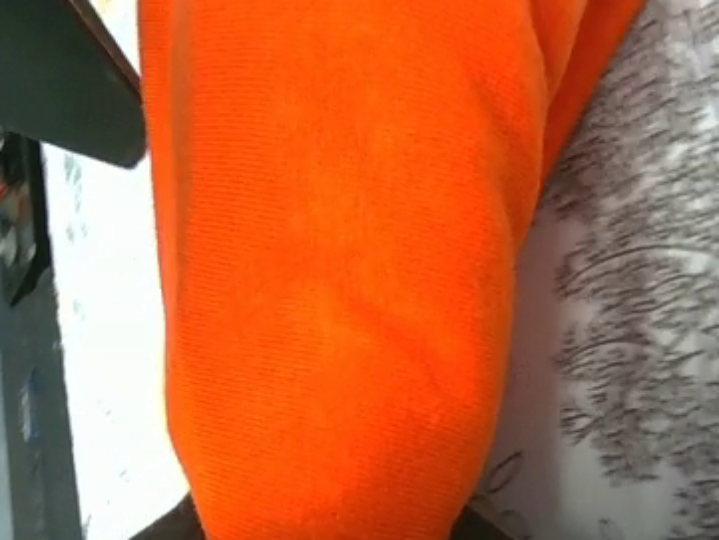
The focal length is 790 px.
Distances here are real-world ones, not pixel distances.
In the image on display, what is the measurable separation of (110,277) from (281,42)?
23.3cm

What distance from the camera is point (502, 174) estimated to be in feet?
0.310

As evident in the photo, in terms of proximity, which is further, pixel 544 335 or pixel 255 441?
pixel 544 335

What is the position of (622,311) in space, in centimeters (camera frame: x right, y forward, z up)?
(4.0, 12.0, -0.7)

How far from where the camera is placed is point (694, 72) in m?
0.114

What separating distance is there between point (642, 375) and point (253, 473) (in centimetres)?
6.2

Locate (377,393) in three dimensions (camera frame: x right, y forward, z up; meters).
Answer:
(0.002, 0.085, -0.014)

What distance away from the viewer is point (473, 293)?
90 millimetres

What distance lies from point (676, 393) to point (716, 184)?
0.096 feet

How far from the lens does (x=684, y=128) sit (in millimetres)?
115

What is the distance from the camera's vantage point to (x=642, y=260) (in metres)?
0.118

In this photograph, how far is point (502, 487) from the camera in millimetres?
135

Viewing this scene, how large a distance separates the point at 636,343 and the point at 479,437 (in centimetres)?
3.9

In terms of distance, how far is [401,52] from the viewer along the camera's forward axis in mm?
90

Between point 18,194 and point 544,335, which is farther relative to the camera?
point 18,194

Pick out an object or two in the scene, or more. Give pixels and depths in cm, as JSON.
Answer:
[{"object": "fabric", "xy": [337, 234], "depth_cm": 8.8}]

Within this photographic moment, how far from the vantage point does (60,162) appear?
0.367 meters

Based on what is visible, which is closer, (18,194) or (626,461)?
(626,461)
